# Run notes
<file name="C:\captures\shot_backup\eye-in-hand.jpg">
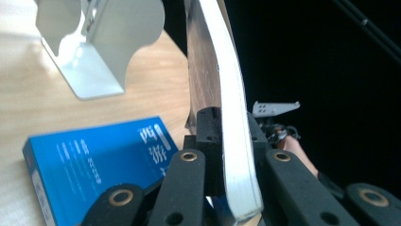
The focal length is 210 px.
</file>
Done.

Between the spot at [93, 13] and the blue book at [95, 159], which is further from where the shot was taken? the spot at [93, 13]
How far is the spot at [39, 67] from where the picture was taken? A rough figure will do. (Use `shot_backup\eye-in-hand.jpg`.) about 31 centimeters
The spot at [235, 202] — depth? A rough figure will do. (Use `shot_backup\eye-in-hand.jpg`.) about 6 centimeters
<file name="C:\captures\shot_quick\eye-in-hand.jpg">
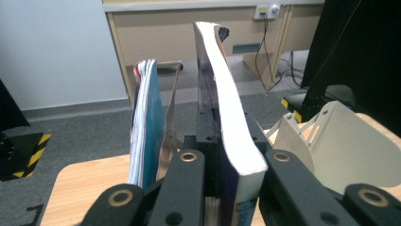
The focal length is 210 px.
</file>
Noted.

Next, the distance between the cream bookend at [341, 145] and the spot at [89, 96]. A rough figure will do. about 157 centimeters
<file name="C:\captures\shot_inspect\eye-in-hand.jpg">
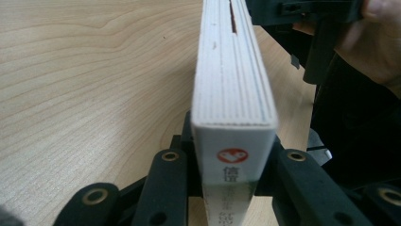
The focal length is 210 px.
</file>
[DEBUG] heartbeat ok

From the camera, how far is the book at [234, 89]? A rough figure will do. about 5 centimeters
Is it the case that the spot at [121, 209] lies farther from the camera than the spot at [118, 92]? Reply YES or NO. NO
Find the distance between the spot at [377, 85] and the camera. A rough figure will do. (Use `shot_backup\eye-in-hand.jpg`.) about 92 centimeters
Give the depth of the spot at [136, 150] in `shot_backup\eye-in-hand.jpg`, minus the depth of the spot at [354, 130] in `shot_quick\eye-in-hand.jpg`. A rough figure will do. -5 centimeters
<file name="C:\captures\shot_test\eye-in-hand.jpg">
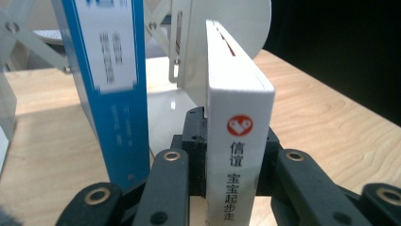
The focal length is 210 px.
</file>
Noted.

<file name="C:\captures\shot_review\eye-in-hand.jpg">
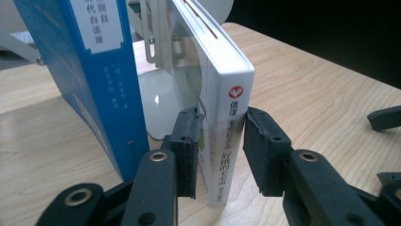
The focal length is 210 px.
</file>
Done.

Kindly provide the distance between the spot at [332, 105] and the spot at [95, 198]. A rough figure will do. about 32 centimeters
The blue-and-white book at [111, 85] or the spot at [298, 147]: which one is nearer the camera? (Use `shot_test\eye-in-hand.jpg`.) the blue-and-white book at [111, 85]
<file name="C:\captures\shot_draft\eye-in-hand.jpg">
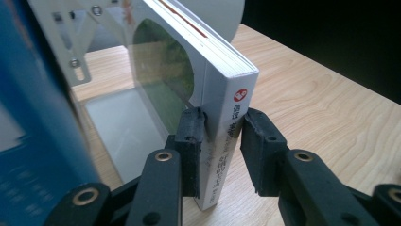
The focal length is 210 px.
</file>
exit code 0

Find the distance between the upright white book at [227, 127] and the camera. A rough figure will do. about 9 centimeters
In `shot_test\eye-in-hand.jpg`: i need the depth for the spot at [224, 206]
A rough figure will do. about 8 centimeters
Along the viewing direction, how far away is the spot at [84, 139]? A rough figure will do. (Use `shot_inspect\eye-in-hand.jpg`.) about 13 centimeters
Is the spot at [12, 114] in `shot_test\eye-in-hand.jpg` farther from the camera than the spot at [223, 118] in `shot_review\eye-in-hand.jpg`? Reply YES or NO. YES
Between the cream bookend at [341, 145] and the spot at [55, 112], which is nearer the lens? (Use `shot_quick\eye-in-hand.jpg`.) the cream bookend at [341, 145]
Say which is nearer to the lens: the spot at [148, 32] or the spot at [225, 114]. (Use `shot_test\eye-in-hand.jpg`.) the spot at [225, 114]
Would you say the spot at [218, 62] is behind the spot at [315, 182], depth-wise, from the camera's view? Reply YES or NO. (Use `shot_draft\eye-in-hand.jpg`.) YES
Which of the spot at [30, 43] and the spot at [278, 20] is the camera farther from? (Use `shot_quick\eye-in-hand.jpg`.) the spot at [278, 20]
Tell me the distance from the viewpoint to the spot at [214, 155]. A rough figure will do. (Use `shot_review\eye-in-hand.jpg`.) about 10 centimeters
